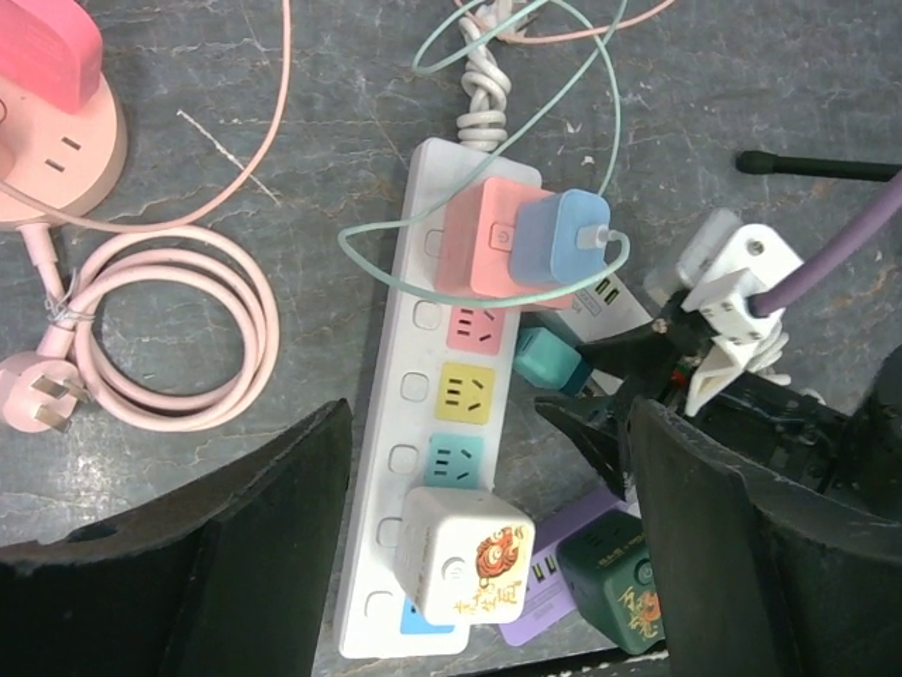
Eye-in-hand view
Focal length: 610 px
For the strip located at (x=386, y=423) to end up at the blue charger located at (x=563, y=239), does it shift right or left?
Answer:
right
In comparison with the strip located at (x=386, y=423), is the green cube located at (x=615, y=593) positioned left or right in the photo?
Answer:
right
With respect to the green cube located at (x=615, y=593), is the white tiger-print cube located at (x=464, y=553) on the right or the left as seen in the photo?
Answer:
left
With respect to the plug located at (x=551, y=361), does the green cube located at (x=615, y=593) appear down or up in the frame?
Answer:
down
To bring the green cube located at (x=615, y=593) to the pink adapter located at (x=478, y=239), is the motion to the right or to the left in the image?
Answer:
left
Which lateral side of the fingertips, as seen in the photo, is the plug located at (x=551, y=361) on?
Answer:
right
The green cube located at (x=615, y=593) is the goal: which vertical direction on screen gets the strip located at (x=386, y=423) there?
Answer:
down
